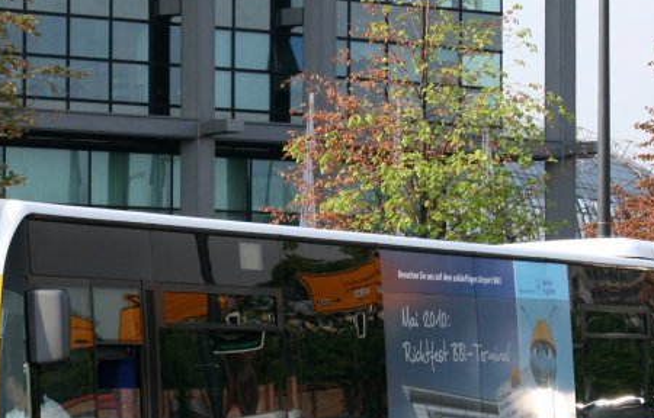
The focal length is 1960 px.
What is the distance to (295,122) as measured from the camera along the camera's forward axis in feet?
173

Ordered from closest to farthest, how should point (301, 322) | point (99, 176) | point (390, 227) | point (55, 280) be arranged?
point (55, 280), point (301, 322), point (390, 227), point (99, 176)

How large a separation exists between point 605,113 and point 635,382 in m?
6.05

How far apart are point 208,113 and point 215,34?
7.82 ft

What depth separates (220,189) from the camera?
2084 inches

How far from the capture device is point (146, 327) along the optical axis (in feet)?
43.3

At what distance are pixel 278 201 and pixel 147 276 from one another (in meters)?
40.5

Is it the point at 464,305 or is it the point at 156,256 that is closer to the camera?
the point at 156,256

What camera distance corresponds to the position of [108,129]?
49471 millimetres

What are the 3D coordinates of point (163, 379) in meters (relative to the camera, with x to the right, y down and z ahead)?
(-1.11, 1.16, 13.25)

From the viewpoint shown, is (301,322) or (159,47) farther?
(159,47)

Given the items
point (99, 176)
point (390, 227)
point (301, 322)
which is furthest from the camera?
point (99, 176)

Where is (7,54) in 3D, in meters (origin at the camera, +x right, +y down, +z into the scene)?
(-4.94, -2.40, 30.24)

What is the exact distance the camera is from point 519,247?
735 inches

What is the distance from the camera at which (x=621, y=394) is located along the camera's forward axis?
19.6 m

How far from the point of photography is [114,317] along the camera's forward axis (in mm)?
12933

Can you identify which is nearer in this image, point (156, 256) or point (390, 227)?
point (156, 256)

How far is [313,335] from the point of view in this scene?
15.0 metres

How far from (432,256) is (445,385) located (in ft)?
3.65

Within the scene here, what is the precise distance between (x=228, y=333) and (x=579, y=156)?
4181 cm

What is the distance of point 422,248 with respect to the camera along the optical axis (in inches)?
658

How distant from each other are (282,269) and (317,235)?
616 millimetres

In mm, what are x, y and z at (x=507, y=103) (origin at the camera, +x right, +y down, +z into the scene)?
(2623, -1527, 28742)
